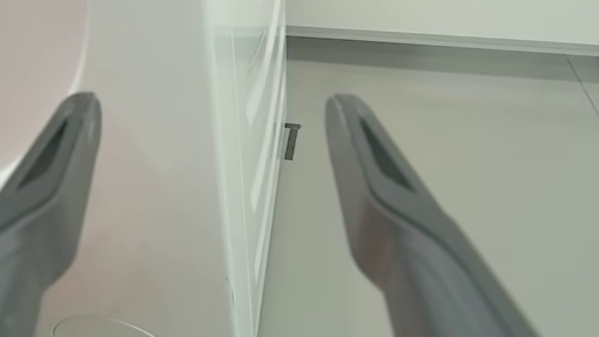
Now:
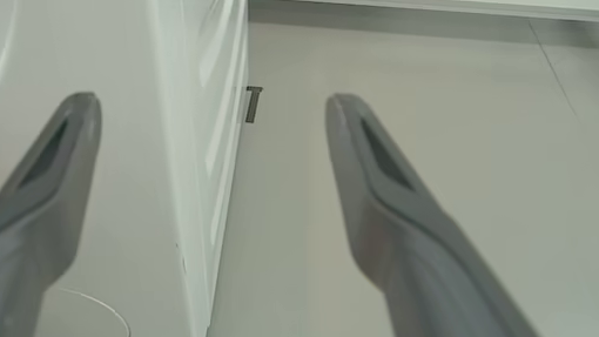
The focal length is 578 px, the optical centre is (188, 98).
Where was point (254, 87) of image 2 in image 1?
[292, 124]
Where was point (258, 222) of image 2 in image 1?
[299, 257]
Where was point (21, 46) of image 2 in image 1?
[88, 89]
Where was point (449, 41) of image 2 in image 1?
[486, 78]
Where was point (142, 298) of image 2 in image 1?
[190, 330]
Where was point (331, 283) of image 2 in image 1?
[374, 320]
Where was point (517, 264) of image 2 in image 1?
[562, 303]
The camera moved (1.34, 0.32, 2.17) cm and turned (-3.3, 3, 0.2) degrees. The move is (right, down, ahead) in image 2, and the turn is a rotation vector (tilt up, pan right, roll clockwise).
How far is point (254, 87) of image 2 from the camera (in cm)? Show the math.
In image 1: (292, 124)
Lens distortion: small
With the camera's turn undone = (292, 124) rotated by (3.3, -3, -0.2) degrees = (261, 90)
Disparity in x = 261 - 254 = 7 px, too small to triangulate
Depth ≈ 86.8 cm
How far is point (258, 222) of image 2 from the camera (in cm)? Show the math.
In image 1: (299, 257)
Lens distortion: small
With the camera's turn undone = (299, 257) rotated by (3.3, -3, -0.2) degrees = (267, 220)
Disparity in x = 267 - 258 = 9 px, too small to triangulate
Depth ≈ 66.6 cm
